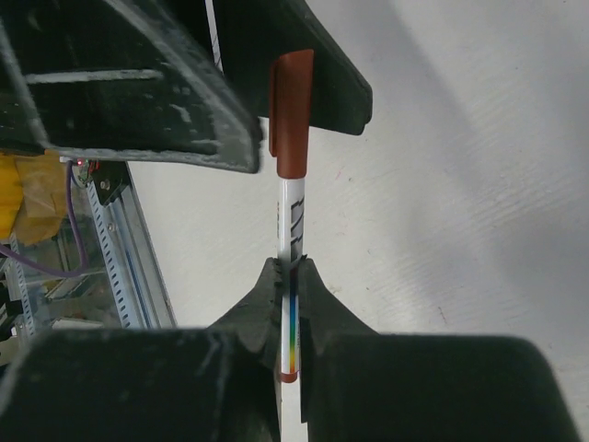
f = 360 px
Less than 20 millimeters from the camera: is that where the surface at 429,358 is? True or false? false
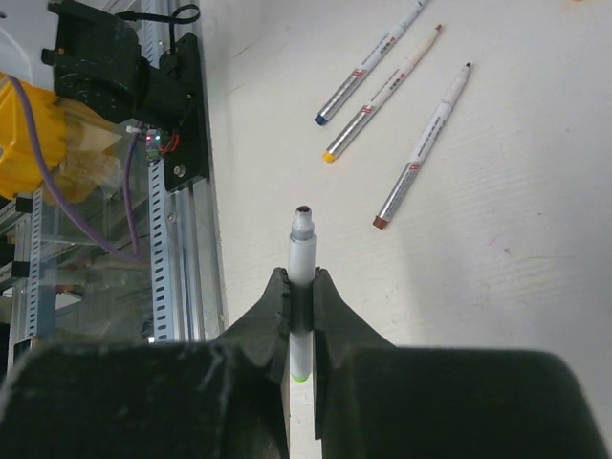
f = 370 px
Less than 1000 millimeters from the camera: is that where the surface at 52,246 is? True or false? true
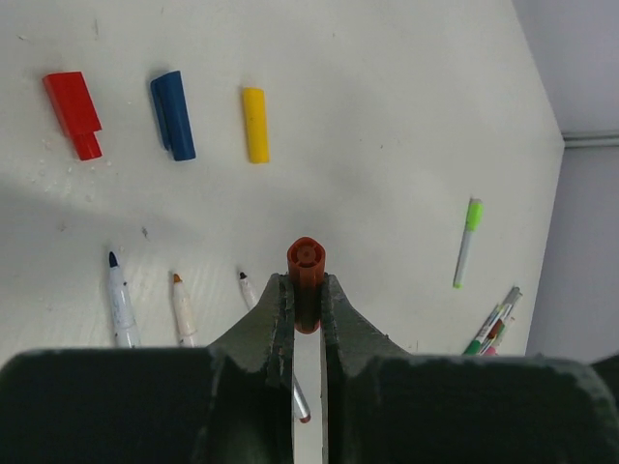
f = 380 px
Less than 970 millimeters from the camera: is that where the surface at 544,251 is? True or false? true
